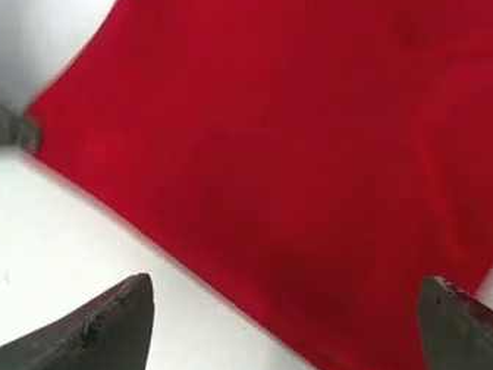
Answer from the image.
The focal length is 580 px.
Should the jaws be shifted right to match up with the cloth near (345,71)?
Yes.
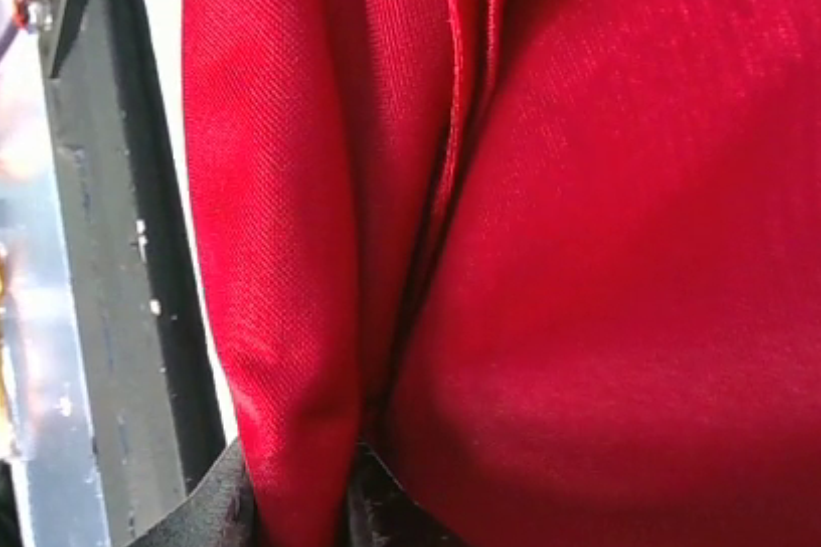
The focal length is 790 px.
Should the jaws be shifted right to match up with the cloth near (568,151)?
Yes.
